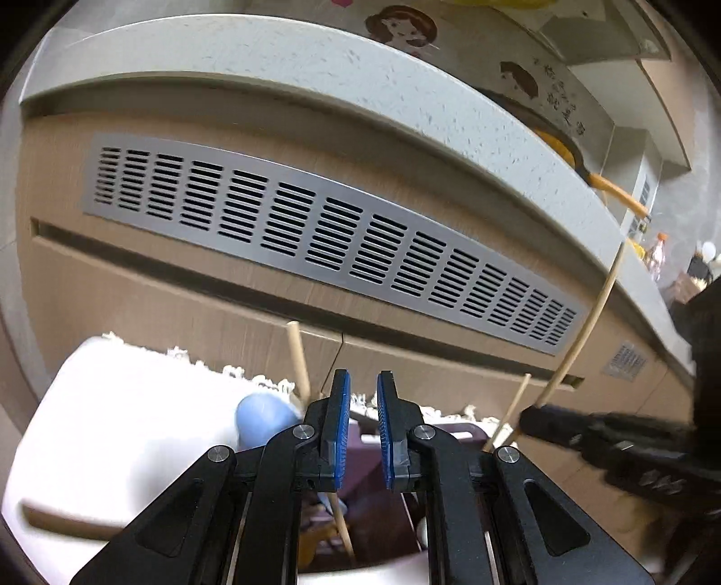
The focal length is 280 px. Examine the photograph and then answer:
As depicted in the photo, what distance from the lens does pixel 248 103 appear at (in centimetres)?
14.8

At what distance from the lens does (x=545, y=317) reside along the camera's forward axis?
0.27 m

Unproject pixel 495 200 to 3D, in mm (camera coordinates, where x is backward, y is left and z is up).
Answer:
(-204, -114, 88)

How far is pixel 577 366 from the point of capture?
33.8 cm

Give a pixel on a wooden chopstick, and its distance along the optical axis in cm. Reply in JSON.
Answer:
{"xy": [300, 360], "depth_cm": 13.0}

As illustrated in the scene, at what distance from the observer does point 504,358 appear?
0.30 metres

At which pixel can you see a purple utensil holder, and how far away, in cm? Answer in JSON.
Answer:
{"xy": [361, 509], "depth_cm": 17.0}

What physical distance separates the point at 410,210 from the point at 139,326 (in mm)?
290

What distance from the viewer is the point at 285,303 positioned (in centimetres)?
24.3

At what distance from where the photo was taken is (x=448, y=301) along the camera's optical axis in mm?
247

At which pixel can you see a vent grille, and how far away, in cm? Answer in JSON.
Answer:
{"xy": [316, 234], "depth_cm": 20.5}

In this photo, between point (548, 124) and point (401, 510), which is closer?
point (401, 510)

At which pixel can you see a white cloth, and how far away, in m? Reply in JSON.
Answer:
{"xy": [135, 405], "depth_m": 0.181}

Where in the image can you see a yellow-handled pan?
(609, 187)

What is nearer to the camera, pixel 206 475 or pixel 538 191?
pixel 206 475

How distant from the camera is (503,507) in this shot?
49 millimetres

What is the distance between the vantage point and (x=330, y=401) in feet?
0.32

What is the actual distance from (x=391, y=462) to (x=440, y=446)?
0.049ft

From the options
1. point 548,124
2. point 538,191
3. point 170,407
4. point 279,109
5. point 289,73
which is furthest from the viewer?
point 548,124

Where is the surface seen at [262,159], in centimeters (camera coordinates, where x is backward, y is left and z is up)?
(-17.2, 7.1, 10.4)

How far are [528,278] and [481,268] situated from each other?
0.205 feet

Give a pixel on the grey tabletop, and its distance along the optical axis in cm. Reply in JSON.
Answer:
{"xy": [316, 68], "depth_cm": 12.4}

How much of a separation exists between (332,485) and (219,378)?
0.758 feet
